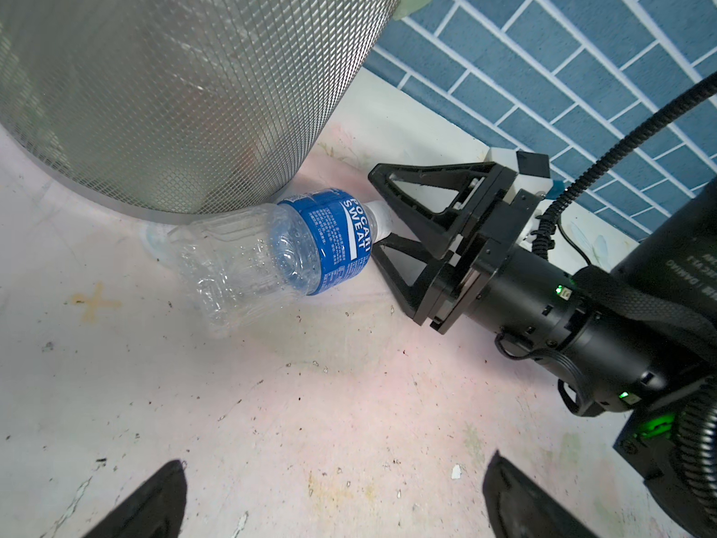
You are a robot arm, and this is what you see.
Input: Estimate the distance that separates the surface at (150, 221) and the surface at (382, 323).
a. 191 mm
b. 405 mm
Output: a
Input: Which is farther from the spot the photo was taken from, the surface at (382, 323) or the surface at (183, 27)?
a. the surface at (183, 27)
b. the surface at (382, 323)
Output: b
Input: Compute the depth of the surface at (150, 221) in camera coordinates.
a. 201 mm
b. 490 mm
c. 129 mm
d. 314 mm
Output: a
Input: Find the distance between the surface at (231, 146) and the camera.
a. 169 mm
b. 94 mm
Output: a
Input: Which one is farther, camera-wise: the surface at (351, 451) or the surface at (496, 454)?
a. the surface at (496, 454)
b. the surface at (351, 451)
Output: a
Input: Is distance camera to the surface at (601, 396) smaller than 400 mm?
a. No
b. Yes
Output: b
